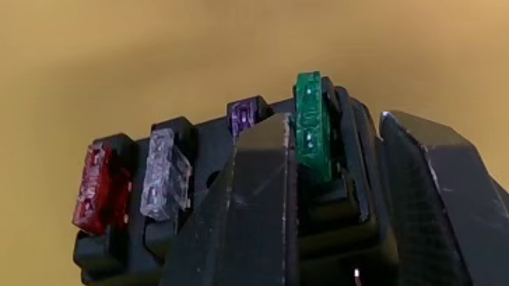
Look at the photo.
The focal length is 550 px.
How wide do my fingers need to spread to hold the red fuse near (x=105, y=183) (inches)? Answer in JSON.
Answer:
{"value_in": 0.4}
